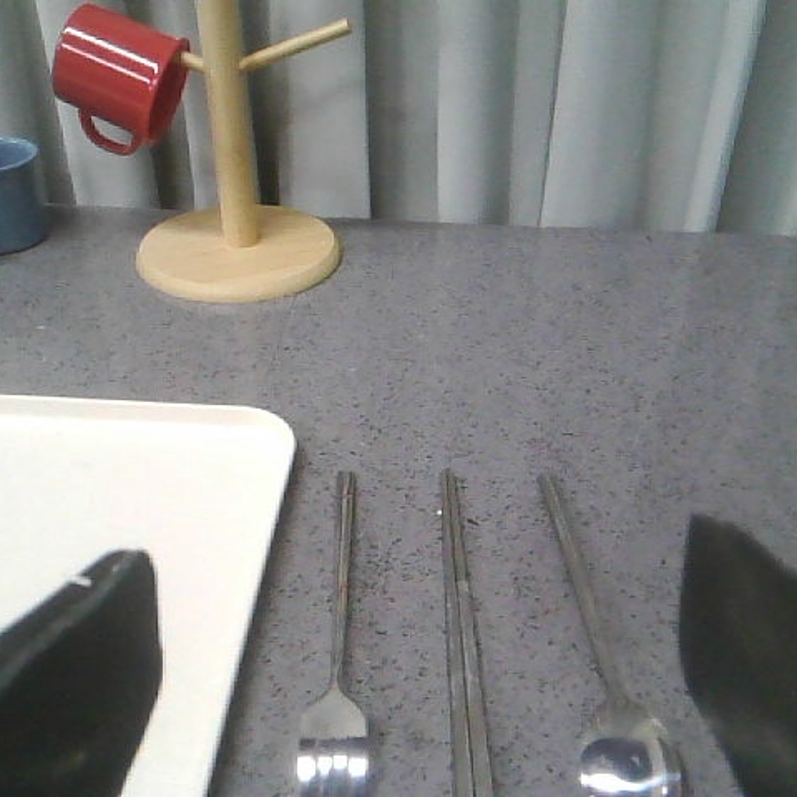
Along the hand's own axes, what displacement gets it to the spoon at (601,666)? 7.2 cm to the right / 15.1 cm down / 16.9 cm forward
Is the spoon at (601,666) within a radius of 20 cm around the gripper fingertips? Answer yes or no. no
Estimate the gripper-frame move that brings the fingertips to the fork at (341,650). 3.2 cm to the left / 14.5 cm down / 17.1 cm forward
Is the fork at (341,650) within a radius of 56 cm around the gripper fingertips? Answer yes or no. yes
